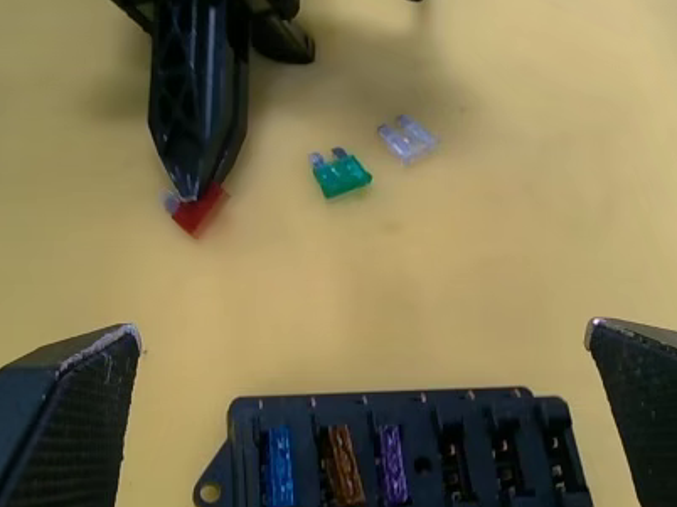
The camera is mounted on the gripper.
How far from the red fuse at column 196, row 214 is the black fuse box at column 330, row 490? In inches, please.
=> approx. 3.9 inches
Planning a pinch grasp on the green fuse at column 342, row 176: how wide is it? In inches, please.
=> approx. 0.7 inches
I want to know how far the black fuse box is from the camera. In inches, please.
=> approx. 6.4 inches
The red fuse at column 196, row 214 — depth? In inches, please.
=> approx. 8.4 inches
